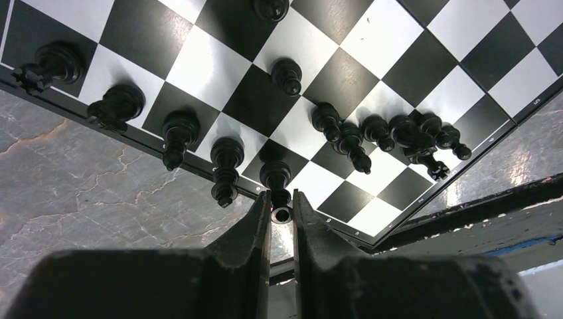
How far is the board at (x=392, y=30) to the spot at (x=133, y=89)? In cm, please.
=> About 13.4 centimeters apart.
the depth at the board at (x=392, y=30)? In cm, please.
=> Somewhere near 14.4 centimeters.
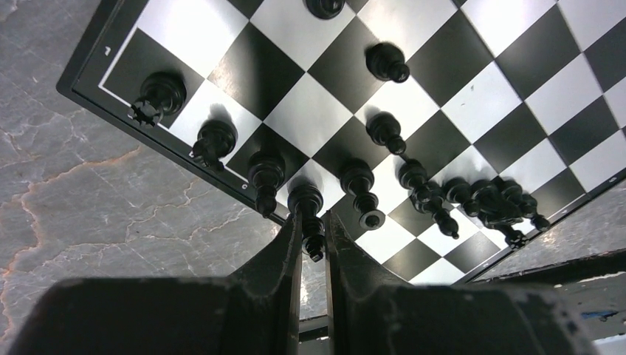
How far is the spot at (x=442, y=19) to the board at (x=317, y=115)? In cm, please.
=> About 6.9 centimeters apart.
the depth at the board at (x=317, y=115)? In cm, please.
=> Somewhere near 15.6 centimeters.
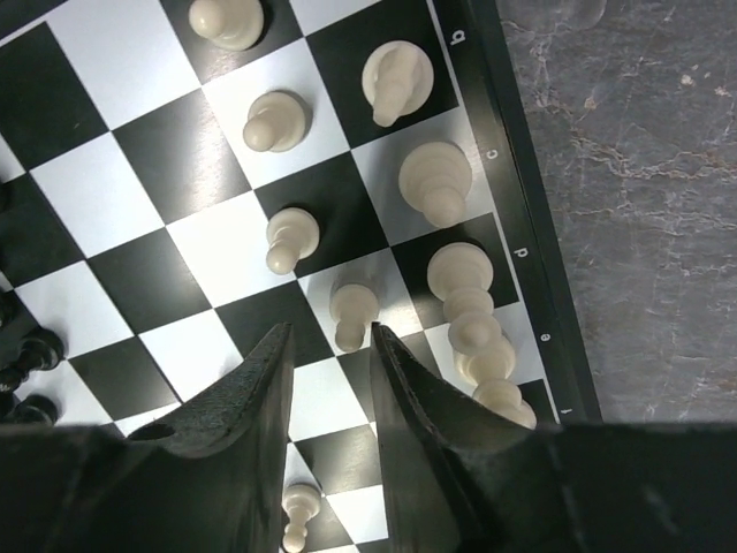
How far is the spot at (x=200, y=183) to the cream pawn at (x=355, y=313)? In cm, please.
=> About 6.2 centimeters apart.
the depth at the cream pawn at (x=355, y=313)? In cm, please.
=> Somewhere near 15.7 centimeters.
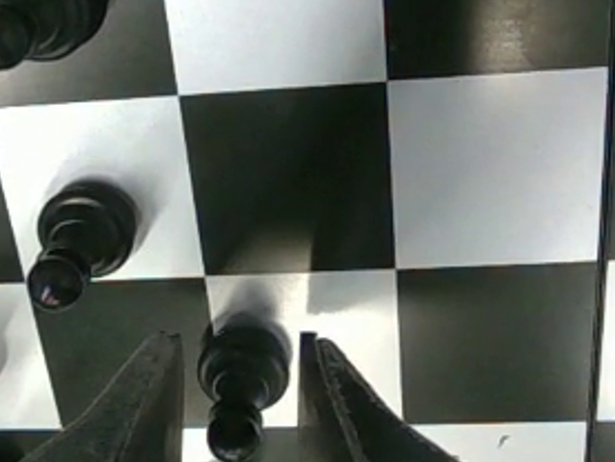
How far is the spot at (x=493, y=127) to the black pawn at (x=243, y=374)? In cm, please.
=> About 5.6 centimeters apart.
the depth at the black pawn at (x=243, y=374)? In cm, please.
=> Somewhere near 15.7 centimeters.
